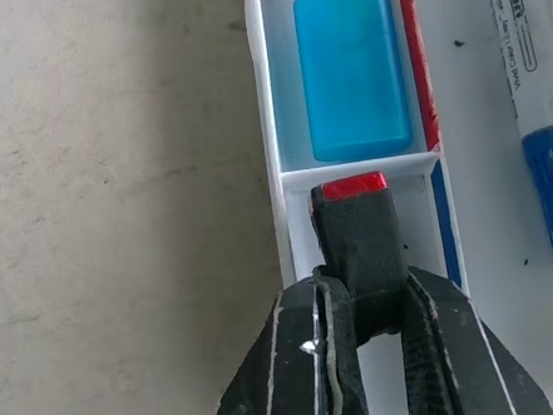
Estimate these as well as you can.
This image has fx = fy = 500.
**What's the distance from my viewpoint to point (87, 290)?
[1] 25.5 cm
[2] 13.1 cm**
2

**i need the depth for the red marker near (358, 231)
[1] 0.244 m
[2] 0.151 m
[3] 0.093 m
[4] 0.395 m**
3

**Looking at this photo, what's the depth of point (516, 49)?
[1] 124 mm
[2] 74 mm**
1

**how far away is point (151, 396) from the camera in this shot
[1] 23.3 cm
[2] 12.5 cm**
2

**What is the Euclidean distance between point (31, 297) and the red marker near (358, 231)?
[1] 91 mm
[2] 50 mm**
1

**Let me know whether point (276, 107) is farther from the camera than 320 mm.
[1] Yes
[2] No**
2

